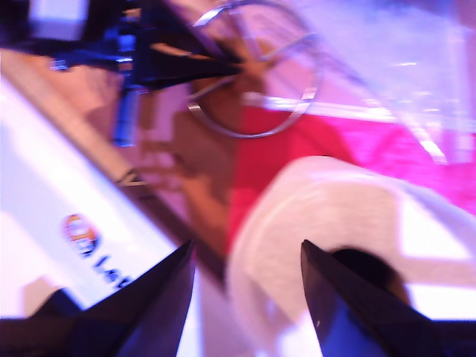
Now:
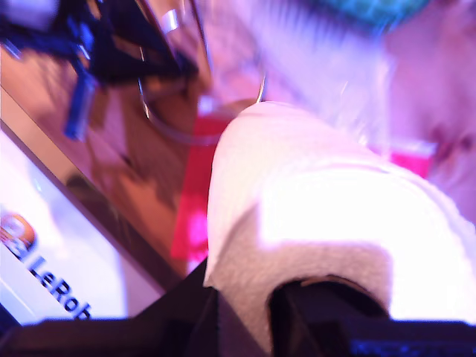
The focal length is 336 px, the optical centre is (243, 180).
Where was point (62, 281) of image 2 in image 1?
[125, 278]
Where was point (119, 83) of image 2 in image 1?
[163, 84]
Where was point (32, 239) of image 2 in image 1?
[97, 237]
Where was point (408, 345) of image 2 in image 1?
on the gripper
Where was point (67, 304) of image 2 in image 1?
hidden
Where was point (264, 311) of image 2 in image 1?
moved
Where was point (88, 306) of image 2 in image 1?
hidden
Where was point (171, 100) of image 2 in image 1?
[217, 93]
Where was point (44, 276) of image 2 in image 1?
[110, 270]
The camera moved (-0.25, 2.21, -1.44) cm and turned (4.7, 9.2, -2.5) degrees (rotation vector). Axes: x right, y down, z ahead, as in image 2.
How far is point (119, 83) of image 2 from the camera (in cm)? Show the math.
In image 1: (163, 84)
Lens distortion: small
Corrected for the turn = (163, 84) rotated by (-4.7, -9.2, 2.5) degrees = (109, 104)
Shift in y = 104 − 83 = 21 px
Pixels from centre = 104 − 180 = -76 px
Depth = (focal length × move down − pixels from centre × move ahead) ÷ shift = (336 × 2.21 − (-76) × (-1.44)) ÷ 21 = (742.56 − 109.44) ÷ 21 = 633.12 ÷ 21 = 30.1 cm
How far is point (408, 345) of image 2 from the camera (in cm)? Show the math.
In image 1: it moves with the camera, so can't triangulate
Estimated depth ≈ 5.2 cm
